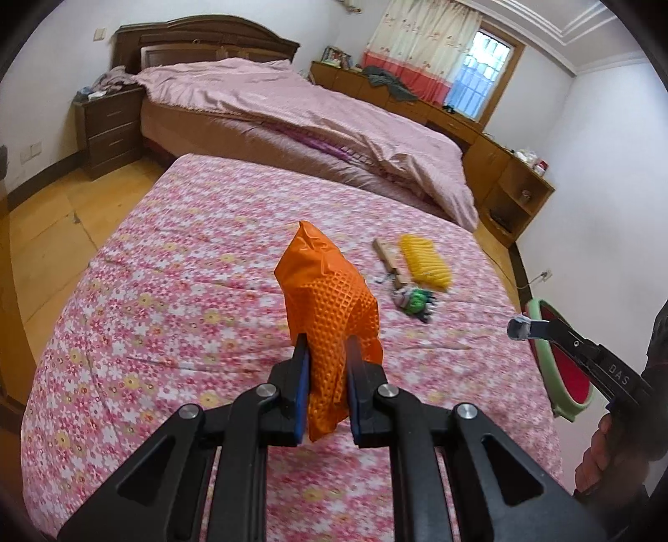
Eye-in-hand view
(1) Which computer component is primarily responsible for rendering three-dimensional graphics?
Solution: The graphics processing unit (GPU)
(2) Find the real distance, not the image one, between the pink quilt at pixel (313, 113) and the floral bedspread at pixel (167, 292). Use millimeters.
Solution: ~959 mm
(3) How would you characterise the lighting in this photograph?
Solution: The room is evenly and adequately lit, with some daylight visible at the window.
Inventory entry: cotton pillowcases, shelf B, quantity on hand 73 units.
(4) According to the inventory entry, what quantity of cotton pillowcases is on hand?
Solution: 73 units
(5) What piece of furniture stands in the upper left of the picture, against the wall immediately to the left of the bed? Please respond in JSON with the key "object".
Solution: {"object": "nightstand"}
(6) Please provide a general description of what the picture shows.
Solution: A black gripper holds an orange textured item above a surface covered in pink floral fabric, in a bedroom with a bed and wooden furniture.
